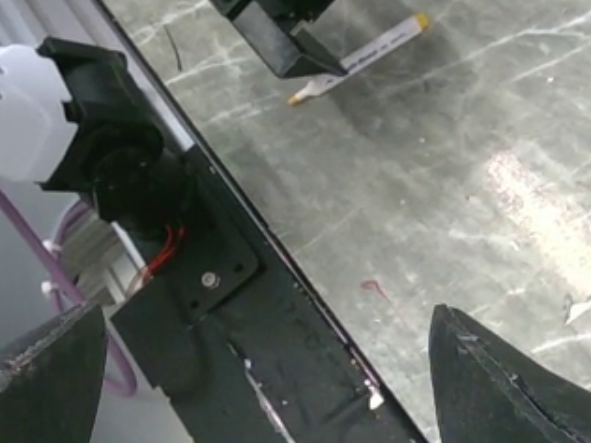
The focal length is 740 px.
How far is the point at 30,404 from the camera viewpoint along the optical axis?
10.7cm

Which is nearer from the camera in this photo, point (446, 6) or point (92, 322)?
point (92, 322)

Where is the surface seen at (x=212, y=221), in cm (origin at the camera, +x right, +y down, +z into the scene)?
(-5.9, 0.0, 52.1)

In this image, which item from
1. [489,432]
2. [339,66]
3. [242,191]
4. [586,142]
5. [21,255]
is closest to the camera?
[489,432]

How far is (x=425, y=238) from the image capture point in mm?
474

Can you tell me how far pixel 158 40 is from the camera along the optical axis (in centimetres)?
60.1

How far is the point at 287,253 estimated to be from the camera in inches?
20.06

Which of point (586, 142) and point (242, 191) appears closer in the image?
point (586, 142)

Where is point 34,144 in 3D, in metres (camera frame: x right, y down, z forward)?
(-0.141, -0.041, 0.395)

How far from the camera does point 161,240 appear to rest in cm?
52.7

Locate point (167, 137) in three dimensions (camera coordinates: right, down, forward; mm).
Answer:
(-98, -64, 565)

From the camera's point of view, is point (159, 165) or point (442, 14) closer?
point (159, 165)

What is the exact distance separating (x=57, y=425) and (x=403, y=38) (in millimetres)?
451

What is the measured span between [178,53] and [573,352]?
0.37m

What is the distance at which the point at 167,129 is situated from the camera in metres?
0.57

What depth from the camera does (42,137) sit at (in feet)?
1.29

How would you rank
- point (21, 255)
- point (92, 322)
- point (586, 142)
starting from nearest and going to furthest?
point (92, 322) < point (586, 142) < point (21, 255)

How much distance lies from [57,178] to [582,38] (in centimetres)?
34.1

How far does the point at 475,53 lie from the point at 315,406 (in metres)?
0.26

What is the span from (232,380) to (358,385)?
8.5cm

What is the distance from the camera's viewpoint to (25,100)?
0.38 metres

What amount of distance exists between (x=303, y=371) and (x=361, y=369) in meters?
0.04

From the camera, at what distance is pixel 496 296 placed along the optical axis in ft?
1.47
